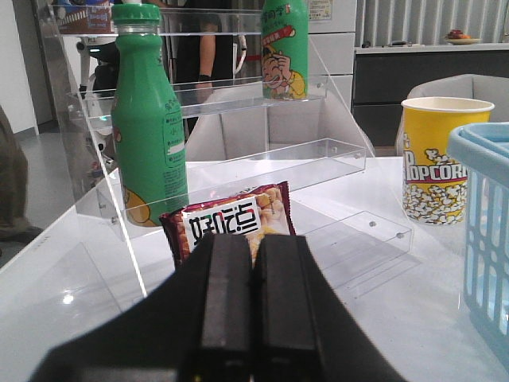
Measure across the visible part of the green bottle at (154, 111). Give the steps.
Actual span ≈ 6.4 cm
Edge pixels: (111, 116), (181, 108)
Span in pixels = √((181 − 111)² + (116 − 108)²) = 70 px
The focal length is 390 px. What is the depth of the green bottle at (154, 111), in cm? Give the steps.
Depth = focal length × actual span / span in pixels = 390 × 6.4 / 70 = 35.7 cm
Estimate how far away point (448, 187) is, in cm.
56.3
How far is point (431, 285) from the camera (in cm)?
45.1
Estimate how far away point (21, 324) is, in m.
0.409
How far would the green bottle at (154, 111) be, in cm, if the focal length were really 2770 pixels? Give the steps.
Depth = focal length × actual span / span in pixels = 2770 × 6.4 / 70 = 253.3 cm
